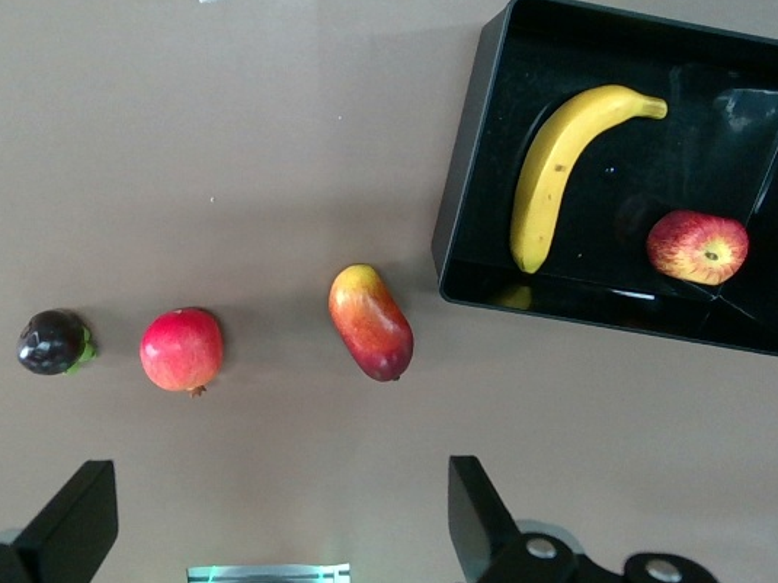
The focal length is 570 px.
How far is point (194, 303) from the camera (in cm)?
57.3
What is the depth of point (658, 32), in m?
0.439
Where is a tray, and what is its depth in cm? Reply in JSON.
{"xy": [463, 194], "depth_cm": 43.9}
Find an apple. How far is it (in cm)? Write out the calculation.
Pixel: (694, 246)
Endpoints: (690, 282), (703, 214)
Span in pixels = √((703 - 690)² + (282 - 214)²) = 69 px
Real span ≈ 6.1 cm
Depth = focal length × real span / span in pixels = 570 × 6.1 / 69 = 50.4 cm
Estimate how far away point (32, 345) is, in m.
0.529
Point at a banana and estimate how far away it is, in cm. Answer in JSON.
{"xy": [560, 172], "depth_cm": 49.3}
